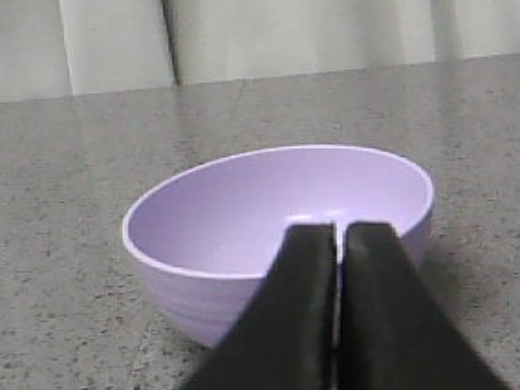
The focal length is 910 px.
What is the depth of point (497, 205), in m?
0.503
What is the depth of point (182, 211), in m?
0.427
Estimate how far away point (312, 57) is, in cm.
82.5
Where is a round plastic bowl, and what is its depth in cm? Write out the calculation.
Pixel: (202, 237)
Endpoints: (144, 279), (421, 169)
Span in the image = sqrt((421 - 144)^2 + (279 - 169)^2) = 298 px
Physical span ≈ 13.2 cm
Distance from the camera = focal length * physical span / span in the image = 910 * 13.2 / 298 = 40.3 cm
